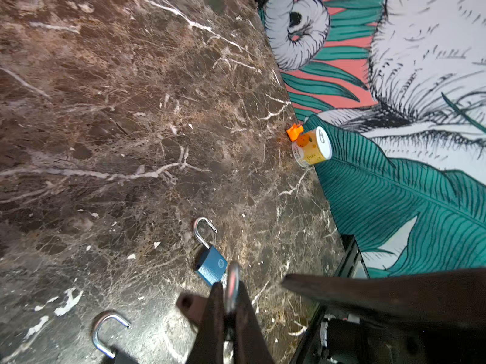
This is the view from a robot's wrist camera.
Input: distance camera the small blue metal padlock seen at (x=211, y=268)
Give it in mm. Leave out the unit.
Output: 258
Input: Quick one: point (x=433, y=124) nearer the lens than the brown marble tabletop seen at (x=100, y=141)?
Output: No
Input: Taking point (x=202, y=275) as the reference, how far behind it is point (x=284, y=241) in depth (mm)? Leave out the unit.
Output: 151
Input: Need the closer of point (x=251, y=333) and point (x=26, y=192) to the camera.
Output: point (x=251, y=333)
